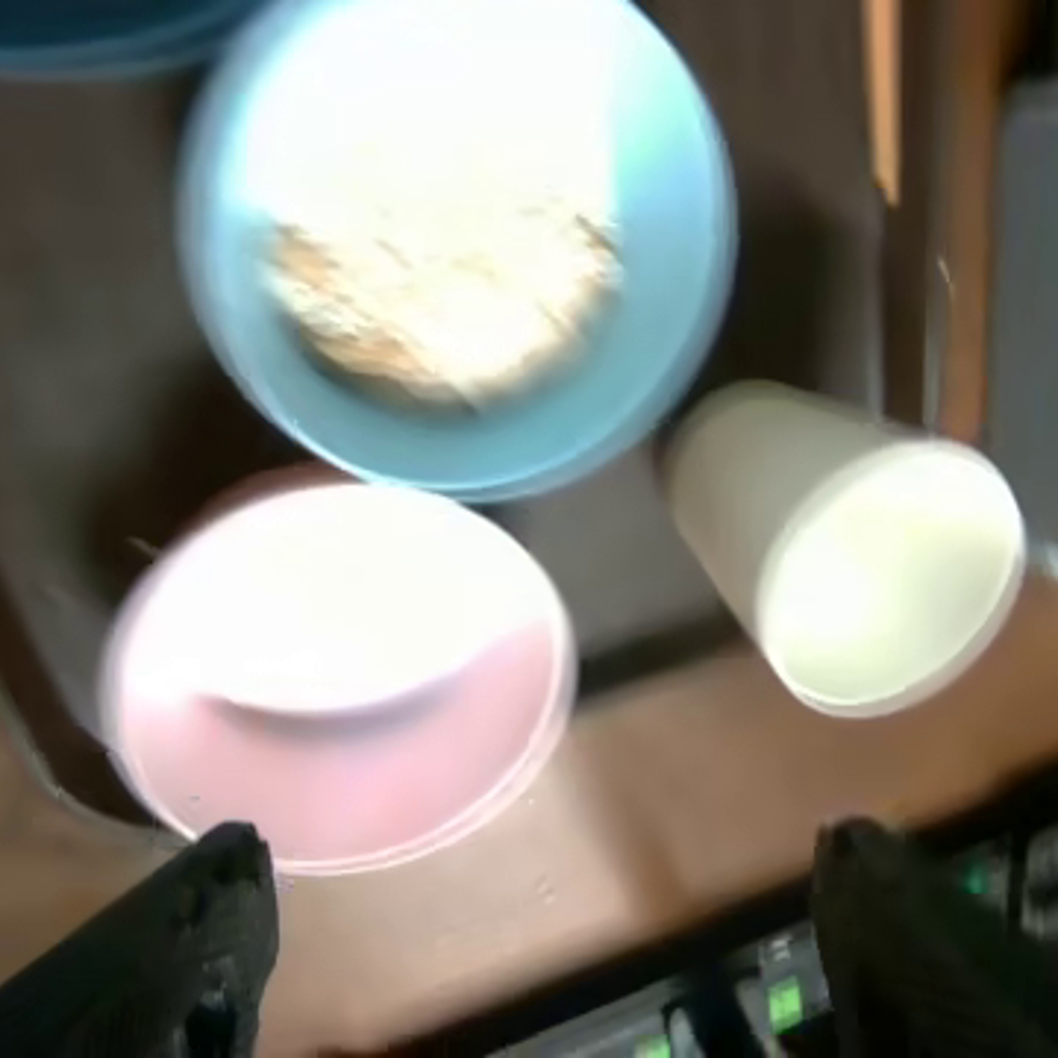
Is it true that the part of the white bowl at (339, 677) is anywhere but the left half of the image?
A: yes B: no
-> B
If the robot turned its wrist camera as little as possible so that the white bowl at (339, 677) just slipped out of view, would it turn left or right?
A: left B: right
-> B
